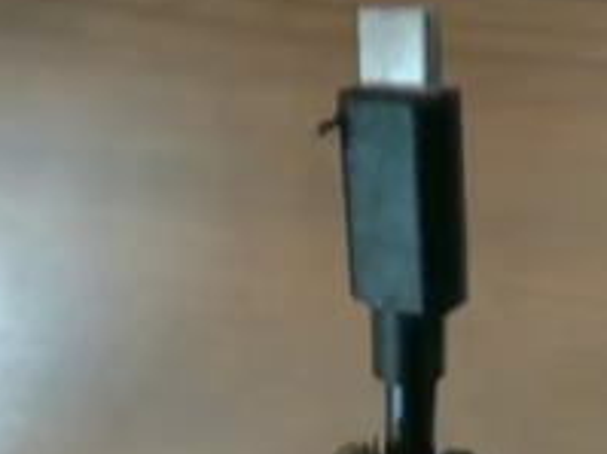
- From this vantage point, how far off is the spot at (504, 373)? In metres, please. Format: JSON
- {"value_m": 0.31}
- Depth to the spot at (391, 175), please. In metres, please. Format: JSON
- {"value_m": 0.09}
- What's the spatial distance between the spot at (507, 281) and the spot at (86, 333)? In metres, please. Format: JSON
- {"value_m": 0.15}
- Measured from the camera, is the spot at (391, 47) farther than the spot at (501, 220)? Format: JSON
- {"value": false}
- How far is the spot at (504, 373) from the spot at (584, 114)? In metres, please. Format: JSON
- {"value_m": 0.09}
- Along the viewing direction, how far away is the spot at (584, 114)? In metres, please. Format: JSON
- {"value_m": 0.27}
- Tell me the distance from the viewpoint to the spot at (507, 281). In metres, please. Format: JSON
- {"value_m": 0.30}
